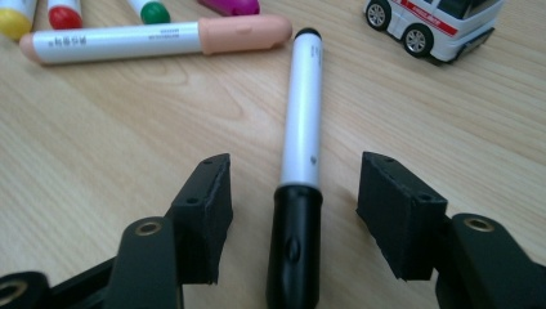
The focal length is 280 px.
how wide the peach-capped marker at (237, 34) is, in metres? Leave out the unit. 0.015
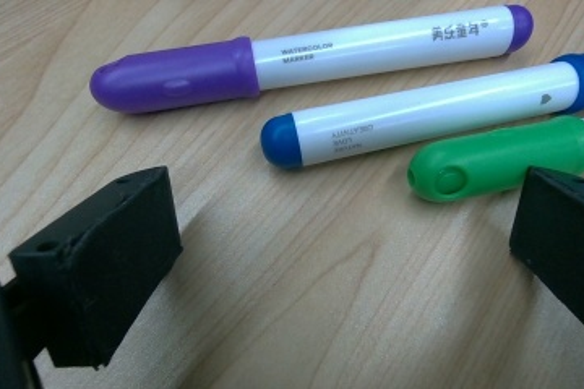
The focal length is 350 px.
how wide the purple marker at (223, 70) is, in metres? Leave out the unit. 0.014
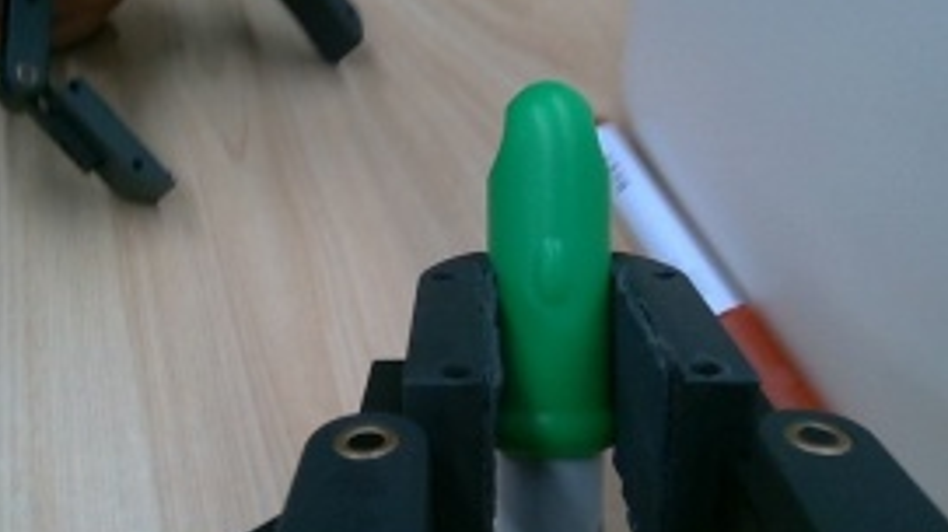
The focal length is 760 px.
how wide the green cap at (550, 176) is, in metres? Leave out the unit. 0.014
